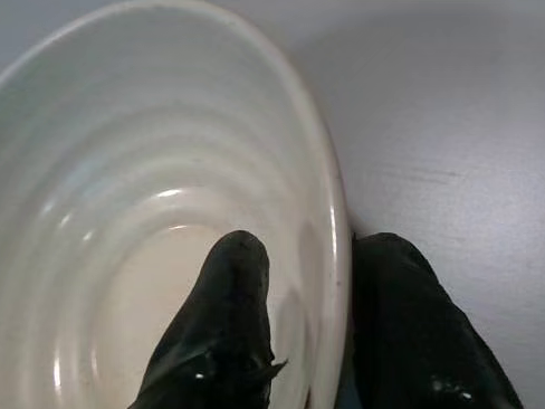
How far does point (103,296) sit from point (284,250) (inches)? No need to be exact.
3

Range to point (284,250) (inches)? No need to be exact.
5

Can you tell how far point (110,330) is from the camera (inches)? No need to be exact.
6

